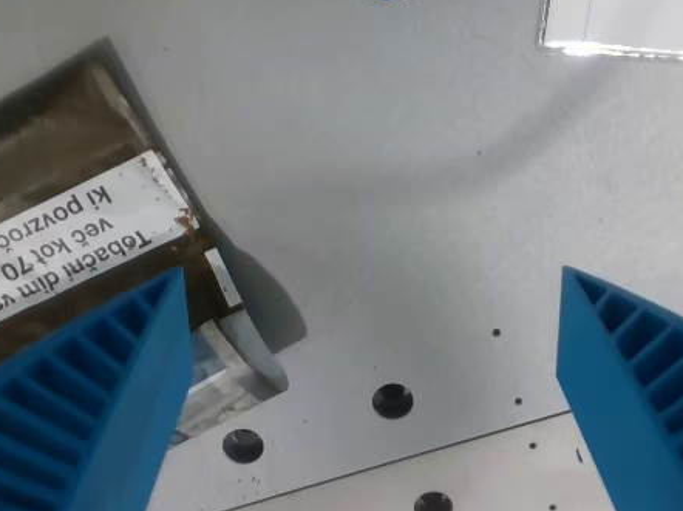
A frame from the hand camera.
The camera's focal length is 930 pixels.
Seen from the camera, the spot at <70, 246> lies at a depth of 38.0cm.
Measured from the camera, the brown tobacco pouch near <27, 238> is 37.9cm away.
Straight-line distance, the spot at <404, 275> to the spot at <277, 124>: 8.1cm.
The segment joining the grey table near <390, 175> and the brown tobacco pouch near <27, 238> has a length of 14.7cm.
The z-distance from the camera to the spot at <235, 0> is 34.5cm.
